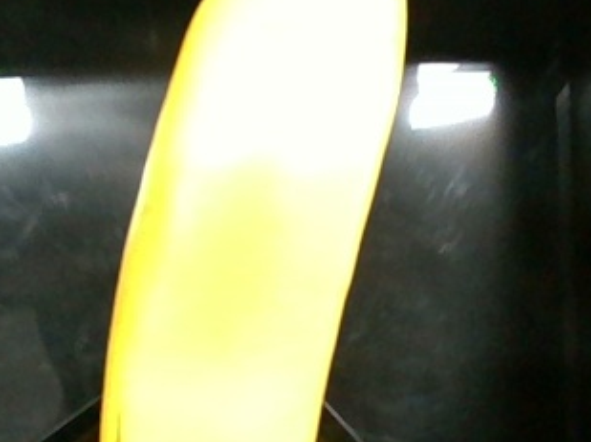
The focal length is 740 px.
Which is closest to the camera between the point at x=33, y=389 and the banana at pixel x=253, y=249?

The banana at pixel x=253, y=249.

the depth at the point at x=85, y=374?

Around 24.2 centimeters.

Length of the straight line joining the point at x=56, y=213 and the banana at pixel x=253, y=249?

Around 14.9 centimeters.

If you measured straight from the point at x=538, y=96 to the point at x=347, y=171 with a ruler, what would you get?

Around 15.3 centimeters.

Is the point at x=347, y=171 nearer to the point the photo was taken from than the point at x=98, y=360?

Yes.

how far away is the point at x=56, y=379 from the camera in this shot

Around 24.2 centimeters.

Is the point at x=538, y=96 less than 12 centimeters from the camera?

No.

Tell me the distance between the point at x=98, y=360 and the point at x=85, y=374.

Around 0.6 centimeters.

